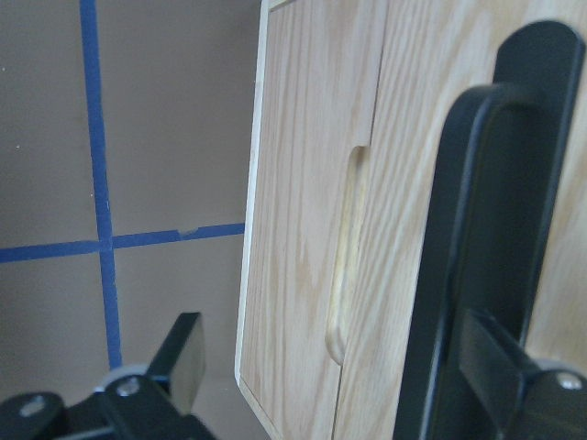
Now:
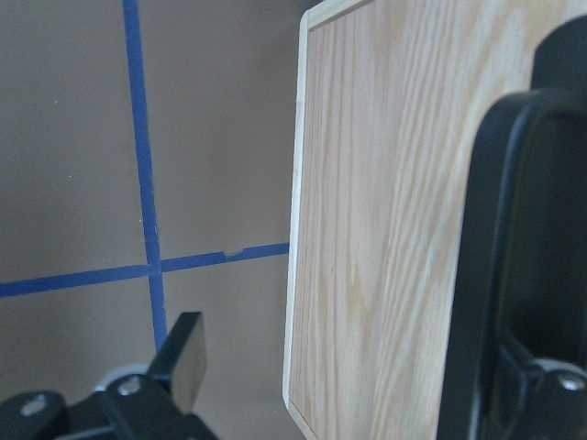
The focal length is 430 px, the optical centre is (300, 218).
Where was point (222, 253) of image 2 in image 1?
[176, 231]
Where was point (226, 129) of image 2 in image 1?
[182, 106]
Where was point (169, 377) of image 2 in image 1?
on the gripper
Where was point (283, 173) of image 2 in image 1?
[240, 154]
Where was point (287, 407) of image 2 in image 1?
[238, 385]
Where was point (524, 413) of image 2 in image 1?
on the gripper
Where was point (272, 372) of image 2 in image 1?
[225, 350]
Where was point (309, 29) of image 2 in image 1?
[270, 9]
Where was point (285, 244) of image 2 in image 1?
[240, 224]
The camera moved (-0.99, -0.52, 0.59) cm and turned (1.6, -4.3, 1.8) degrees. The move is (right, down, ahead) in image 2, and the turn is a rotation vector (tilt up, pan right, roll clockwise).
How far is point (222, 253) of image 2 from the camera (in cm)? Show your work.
In image 1: (176, 231)
Lens distortion: small
With the camera's turn undone = (176, 231) rotated by (-1.6, 4.3, -1.8) degrees = (211, 246)
Disparity in x = 211 − 222 = -11 px
Pixels from centre = 211 − 300 = -89 px
Depth = (focal length × move right − pixels from centre × move ahead) / disparity = (430 × (-0.99) − (-89) × 0.59) / (-11) = (-425.7 − (-52.51)) / (-11) = -373.19 / (-11) = 33.9 cm
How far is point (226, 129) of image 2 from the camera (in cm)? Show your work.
In image 1: (182, 106)
Lens distortion: small
With the camera's turn undone = (182, 106) rotated by (-1.6, 4.3, -1.8) degrees = (214, 124)
Disparity in x = 214 − 226 = -12 px
Pixels from centre = 214 − 300 = -86 px
Depth = (focal length × move right − pixels from centre × move ahead) / disparity = (430 × (-0.99) − (-86) × 0.59) / (-12) = (-425.7 − (-50.74)) / (-12) = -374.96 / (-12) = 31.2 cm
